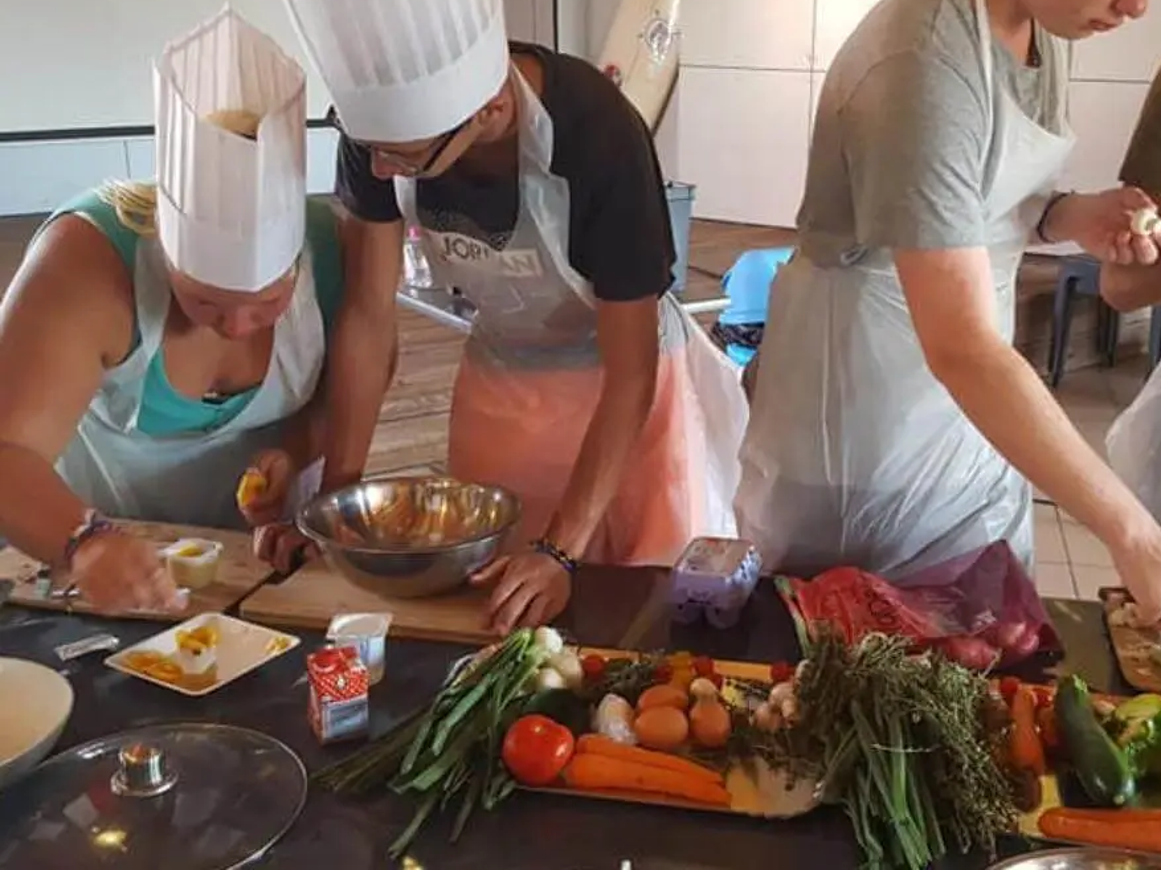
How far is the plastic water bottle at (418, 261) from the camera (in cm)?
458.6
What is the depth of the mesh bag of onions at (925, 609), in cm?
129.6
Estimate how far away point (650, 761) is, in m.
1.065
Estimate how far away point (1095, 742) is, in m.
1.041
